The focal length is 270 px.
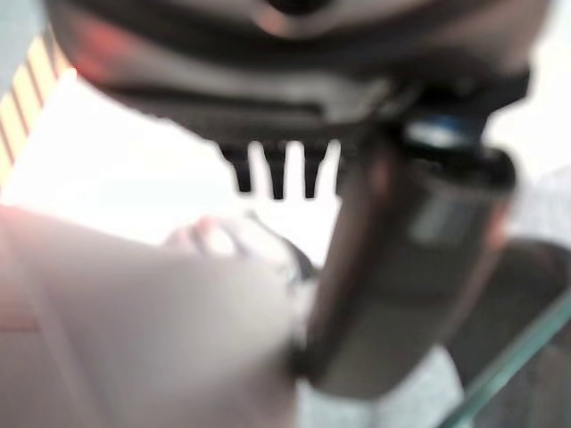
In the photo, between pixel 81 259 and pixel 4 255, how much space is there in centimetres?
2.2

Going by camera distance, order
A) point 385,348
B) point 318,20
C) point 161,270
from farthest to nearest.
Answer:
point 161,270, point 385,348, point 318,20

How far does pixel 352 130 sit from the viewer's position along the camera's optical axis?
0.061 m

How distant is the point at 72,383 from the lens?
3.03 inches

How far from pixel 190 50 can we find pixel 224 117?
1.6 cm

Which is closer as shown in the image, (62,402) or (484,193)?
(484,193)

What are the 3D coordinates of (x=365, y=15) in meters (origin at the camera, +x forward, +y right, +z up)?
(0.039, 0.010, 0.030)

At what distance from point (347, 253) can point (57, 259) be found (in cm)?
10.8

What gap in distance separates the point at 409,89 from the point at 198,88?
3.9 centimetres

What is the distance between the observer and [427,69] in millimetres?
44

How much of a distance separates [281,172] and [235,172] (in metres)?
0.027

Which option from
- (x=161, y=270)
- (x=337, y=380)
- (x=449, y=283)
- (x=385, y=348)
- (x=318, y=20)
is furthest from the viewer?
(x=161, y=270)

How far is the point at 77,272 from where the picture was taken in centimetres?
10.1

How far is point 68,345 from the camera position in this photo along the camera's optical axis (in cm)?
8.3

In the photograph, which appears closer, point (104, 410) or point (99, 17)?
point (99, 17)

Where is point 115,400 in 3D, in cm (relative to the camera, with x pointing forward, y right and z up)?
(8.1, -5.5, -5.3)

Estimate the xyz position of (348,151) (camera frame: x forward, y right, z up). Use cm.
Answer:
(7.0, 1.3, 1.9)

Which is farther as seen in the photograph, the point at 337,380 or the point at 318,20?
the point at 337,380

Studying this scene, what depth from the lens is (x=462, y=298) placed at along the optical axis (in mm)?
65

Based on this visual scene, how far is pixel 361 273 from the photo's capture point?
6.3cm

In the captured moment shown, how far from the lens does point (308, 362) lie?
107 mm

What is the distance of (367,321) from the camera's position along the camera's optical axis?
0.236ft
